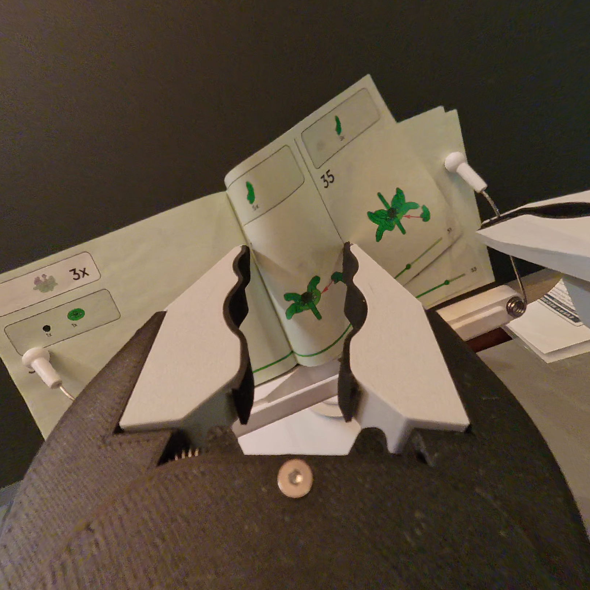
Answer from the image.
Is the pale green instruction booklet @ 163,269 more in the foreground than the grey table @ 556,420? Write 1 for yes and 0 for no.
1
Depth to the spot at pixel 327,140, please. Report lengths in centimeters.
15 centimeters.
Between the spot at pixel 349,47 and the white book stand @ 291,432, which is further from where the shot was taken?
The white book stand @ 291,432.
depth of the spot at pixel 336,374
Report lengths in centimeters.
16 centimeters.
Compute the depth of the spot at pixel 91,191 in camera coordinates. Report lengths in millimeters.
137 millimeters.
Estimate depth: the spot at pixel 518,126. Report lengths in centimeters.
17 centimeters.
